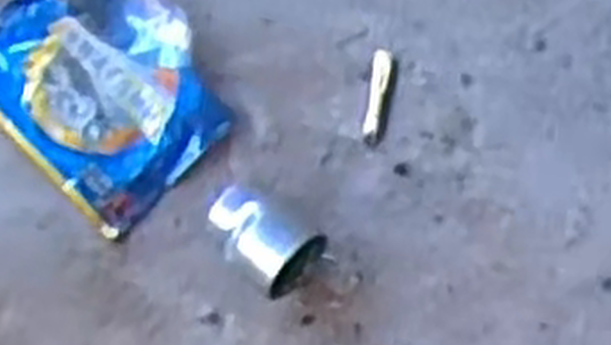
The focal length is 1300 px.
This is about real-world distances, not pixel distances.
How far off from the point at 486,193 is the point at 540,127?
1.68 inches

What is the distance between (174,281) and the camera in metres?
0.597

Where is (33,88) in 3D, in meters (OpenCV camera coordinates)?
(-0.131, -0.040, 0.618)

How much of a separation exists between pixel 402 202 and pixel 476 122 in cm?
5.5

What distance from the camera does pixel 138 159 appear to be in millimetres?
612

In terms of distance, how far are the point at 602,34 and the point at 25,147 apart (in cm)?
28.3

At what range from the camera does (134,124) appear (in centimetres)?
61.7

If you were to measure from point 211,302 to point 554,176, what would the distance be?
0.562 ft

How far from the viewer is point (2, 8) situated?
63.6cm

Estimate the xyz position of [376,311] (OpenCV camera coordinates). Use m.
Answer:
(0.032, 0.064, 0.596)

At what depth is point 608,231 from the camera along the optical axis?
0.611 metres

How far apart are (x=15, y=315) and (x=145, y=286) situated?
62 mm

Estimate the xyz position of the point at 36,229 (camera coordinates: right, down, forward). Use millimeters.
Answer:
(-126, 27, 604)

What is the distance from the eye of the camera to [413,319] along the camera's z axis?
595 millimetres

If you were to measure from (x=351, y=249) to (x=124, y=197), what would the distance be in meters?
0.109

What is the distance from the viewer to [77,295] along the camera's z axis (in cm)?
59.5

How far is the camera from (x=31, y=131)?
61.3 centimetres

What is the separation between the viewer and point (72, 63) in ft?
2.046
